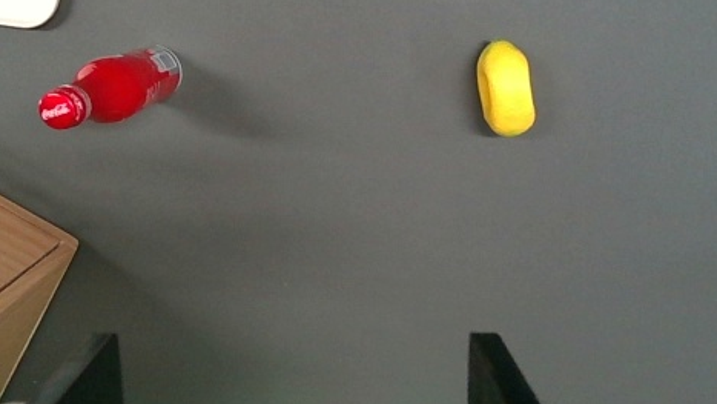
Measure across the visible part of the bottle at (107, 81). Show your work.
Actual size ~ 5.2 cm
Endpoints: (102, 57), (116, 120)
Size in the image = sqrt((116 - 102)**2 + (120 - 57)**2) = 65 px
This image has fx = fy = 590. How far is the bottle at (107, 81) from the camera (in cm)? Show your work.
Depth = focal length * actual size / size in the image = 590 * 5.2 / 65 = 47.2 cm
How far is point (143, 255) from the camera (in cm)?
61.1
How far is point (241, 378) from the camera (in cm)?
64.1
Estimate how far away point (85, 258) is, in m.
0.616
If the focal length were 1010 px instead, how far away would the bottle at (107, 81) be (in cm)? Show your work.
Depth = focal length * actual size / size in the image = 1010 * 5.2 / 65 = 80.8 cm
